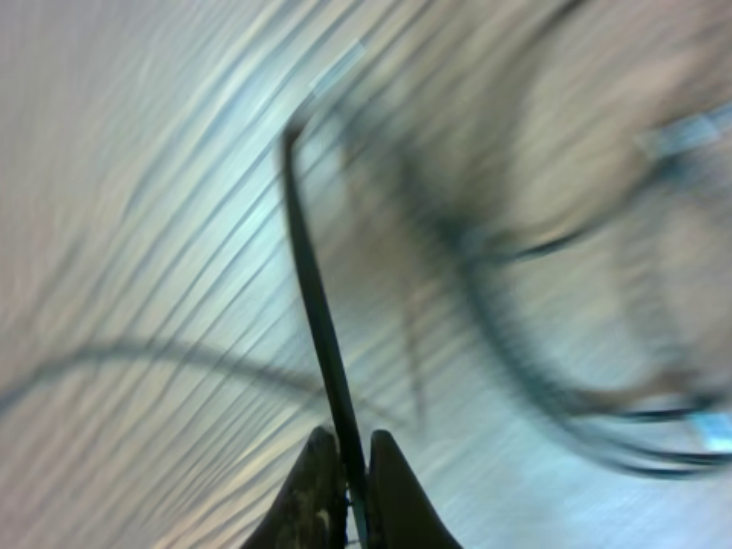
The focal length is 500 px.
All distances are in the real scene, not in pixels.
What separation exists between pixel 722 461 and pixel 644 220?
0.126m

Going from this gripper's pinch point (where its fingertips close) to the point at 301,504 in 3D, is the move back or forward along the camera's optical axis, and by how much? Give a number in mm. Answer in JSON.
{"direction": "back", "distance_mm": 30}

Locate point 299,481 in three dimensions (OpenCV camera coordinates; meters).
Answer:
(-0.010, 0.030, 0.072)

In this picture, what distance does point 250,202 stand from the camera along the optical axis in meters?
0.210

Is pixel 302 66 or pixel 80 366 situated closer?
pixel 302 66

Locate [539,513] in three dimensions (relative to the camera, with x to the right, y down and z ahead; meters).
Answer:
(0.084, 0.116, 0.240)

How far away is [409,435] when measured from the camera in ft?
0.759

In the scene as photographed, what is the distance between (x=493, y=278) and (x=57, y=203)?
0.190m

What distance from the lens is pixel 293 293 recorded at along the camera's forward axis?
8.58 inches

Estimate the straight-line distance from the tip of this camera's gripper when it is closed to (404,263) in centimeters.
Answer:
12.8

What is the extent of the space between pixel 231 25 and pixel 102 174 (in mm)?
82

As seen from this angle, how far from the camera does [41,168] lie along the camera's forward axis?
0.206 metres

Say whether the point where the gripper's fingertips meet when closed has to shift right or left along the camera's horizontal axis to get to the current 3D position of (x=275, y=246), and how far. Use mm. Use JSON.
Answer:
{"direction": "left", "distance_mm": 39}

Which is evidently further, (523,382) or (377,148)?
(523,382)

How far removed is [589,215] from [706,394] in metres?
0.104

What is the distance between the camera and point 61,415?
227mm

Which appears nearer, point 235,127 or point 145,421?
point 235,127

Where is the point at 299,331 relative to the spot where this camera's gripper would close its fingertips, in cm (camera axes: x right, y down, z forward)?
(-2.9, -0.9, 12.6)

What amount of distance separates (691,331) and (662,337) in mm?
13

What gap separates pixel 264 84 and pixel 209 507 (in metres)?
0.196

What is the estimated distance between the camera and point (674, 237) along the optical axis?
0.705ft

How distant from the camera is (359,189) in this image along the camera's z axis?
210 mm

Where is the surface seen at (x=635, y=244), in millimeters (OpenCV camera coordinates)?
(118, -13, 215)

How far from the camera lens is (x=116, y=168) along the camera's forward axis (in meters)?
0.207

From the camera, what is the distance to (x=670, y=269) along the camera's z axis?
8.56 inches
